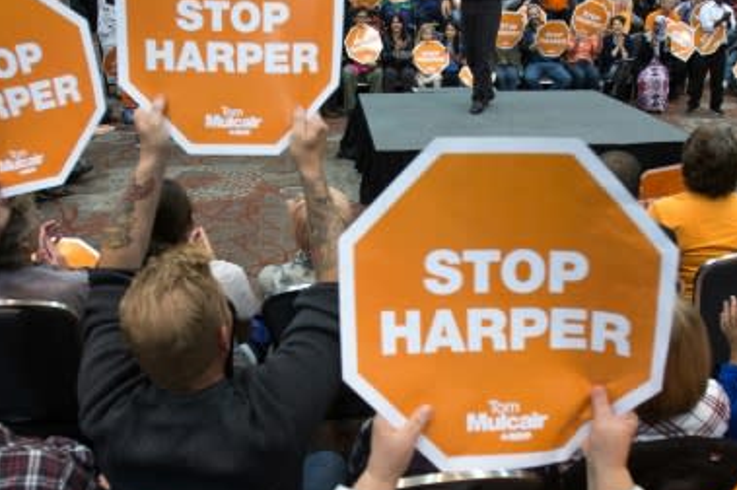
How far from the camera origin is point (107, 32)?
34.2ft

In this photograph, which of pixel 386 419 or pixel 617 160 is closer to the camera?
pixel 386 419

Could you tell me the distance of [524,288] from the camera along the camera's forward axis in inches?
38.3

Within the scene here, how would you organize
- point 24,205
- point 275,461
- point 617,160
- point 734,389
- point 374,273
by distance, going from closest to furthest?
point 374,273
point 275,461
point 734,389
point 24,205
point 617,160

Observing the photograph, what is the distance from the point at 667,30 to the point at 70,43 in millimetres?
9355

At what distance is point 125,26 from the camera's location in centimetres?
164

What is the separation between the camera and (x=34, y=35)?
178 centimetres

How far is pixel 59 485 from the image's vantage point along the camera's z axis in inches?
60.6

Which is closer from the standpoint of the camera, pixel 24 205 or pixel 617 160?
pixel 24 205

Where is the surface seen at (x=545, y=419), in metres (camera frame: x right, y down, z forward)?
(0.24, 0.24, 0.99)

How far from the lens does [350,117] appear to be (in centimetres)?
795

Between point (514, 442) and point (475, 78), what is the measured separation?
606cm

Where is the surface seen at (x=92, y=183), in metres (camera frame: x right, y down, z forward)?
(-2.50, -0.53, 7.10)

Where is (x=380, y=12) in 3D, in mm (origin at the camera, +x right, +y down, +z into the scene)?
(191, -3085, 10460)

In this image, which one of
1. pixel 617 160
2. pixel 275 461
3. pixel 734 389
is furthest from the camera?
pixel 617 160

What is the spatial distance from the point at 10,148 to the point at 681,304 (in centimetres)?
155

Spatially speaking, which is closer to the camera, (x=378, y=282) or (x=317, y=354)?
(x=378, y=282)

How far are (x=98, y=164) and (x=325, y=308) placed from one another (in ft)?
22.2

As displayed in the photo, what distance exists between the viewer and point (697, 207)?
3.04m

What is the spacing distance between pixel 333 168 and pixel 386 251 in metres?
6.77

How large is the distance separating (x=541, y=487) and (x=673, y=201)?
1.95 m

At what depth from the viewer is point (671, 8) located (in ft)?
36.2

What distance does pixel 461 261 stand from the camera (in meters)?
0.97
